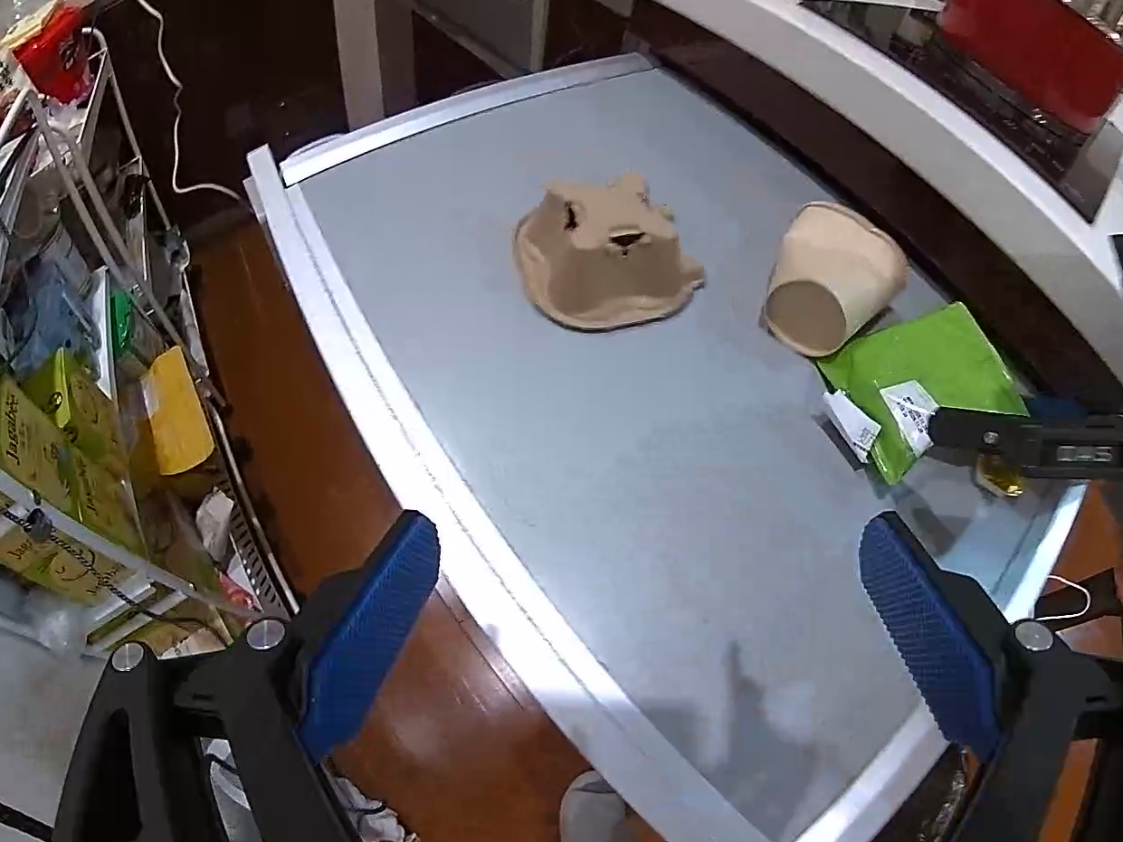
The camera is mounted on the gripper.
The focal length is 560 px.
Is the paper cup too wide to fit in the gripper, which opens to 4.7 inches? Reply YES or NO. NO.
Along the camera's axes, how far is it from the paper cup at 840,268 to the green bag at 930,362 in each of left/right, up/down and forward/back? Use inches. Right 2.2 inches, then down 2.1 inches, then back 0.2 inches.
